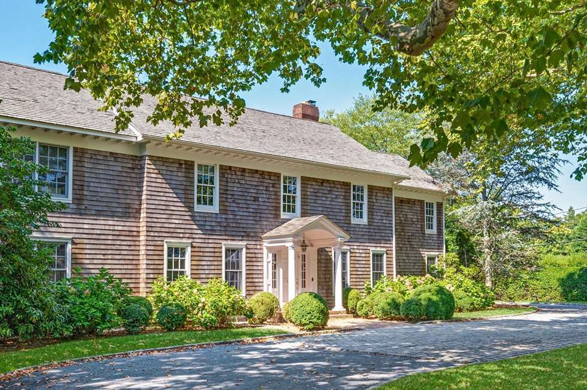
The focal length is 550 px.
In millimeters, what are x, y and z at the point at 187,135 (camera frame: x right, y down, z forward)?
(-3535, -1912, 18179)

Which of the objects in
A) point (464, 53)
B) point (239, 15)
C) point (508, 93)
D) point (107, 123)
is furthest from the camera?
point (107, 123)

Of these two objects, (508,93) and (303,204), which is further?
(303,204)

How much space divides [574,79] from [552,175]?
15677 mm

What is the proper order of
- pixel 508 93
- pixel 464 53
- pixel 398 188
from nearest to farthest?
pixel 508 93
pixel 464 53
pixel 398 188

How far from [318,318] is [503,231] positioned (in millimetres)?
15769

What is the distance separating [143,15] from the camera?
9327 mm

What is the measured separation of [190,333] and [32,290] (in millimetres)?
4062

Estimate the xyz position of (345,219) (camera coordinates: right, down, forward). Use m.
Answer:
(2.09, 1.08, 22.68)

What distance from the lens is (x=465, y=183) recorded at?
2933 cm

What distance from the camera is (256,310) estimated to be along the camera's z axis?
17.2 m

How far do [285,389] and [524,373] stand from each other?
3.81 m

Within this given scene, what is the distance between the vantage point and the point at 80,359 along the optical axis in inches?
407

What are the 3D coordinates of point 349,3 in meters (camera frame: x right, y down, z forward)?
(0.79, -2.73, 8.24)

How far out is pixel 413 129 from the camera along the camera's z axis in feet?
145

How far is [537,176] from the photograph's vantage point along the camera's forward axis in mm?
28979

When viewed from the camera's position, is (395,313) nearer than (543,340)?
No

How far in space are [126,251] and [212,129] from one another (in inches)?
226

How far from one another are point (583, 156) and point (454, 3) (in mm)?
9727

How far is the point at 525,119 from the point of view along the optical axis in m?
4.52

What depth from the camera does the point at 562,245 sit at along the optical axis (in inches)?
1268

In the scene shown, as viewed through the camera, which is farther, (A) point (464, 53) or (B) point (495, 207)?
(B) point (495, 207)

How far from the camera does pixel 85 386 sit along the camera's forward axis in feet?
26.4
